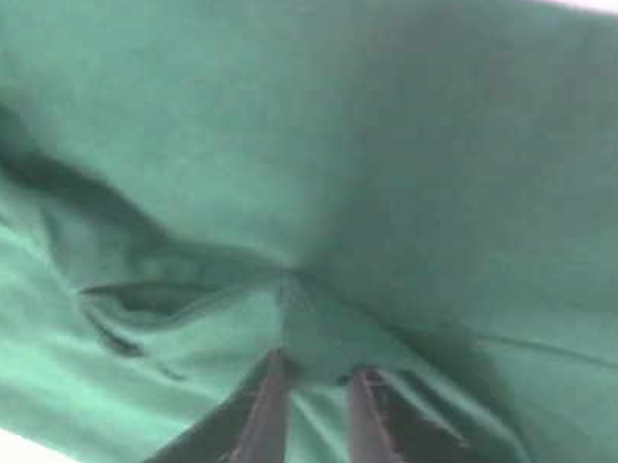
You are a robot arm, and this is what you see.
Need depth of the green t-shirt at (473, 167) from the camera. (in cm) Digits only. 11.7
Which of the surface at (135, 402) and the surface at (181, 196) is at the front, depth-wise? surface at (181, 196)
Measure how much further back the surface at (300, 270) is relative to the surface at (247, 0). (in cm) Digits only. 2.5
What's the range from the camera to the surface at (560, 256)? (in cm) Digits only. 11.9
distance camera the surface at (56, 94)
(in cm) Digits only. 14.2
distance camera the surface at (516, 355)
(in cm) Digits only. 13.8
